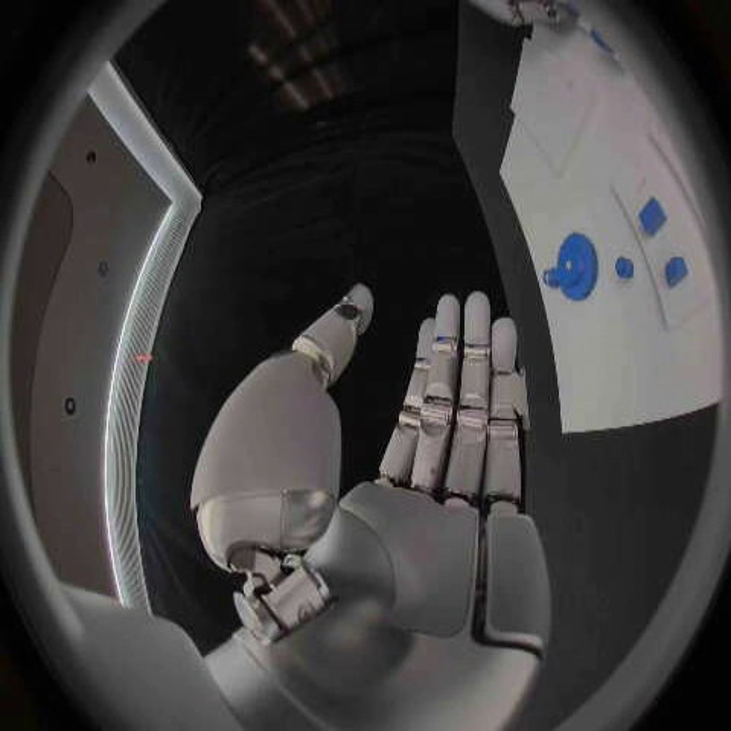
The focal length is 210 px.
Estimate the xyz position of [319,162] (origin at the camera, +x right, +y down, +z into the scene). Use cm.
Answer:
(-23.2, -74.9, 77.8)

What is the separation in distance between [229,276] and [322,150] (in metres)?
0.657

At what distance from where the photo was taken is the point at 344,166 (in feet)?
2.367

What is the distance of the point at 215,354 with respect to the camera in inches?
27.65

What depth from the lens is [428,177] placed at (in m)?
0.588

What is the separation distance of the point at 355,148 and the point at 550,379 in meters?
0.985

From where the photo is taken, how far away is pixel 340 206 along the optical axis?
0.676 meters

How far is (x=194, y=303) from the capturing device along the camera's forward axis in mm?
823

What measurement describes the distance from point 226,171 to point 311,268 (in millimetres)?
1200

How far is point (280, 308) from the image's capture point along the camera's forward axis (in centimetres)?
65.4

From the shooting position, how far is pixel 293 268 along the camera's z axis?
0.675 m

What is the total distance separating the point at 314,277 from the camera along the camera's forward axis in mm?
640

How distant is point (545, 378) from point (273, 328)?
0.719 meters

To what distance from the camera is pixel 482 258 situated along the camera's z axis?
467 millimetres

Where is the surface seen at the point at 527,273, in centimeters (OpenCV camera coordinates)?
(27.1, -12.3, 27.9)

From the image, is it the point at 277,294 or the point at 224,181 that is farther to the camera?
the point at 224,181

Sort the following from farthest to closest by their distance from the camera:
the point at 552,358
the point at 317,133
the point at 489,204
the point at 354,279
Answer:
the point at 317,133 → the point at 354,279 → the point at 489,204 → the point at 552,358

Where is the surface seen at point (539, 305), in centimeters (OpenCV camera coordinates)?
(27.0, -7.3, 25.5)

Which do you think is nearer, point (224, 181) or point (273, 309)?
point (273, 309)

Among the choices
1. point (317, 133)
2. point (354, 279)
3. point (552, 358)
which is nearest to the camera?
point (552, 358)

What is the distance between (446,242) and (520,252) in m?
0.252

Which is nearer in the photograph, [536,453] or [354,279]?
[536,453]

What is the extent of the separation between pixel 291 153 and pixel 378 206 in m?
0.714
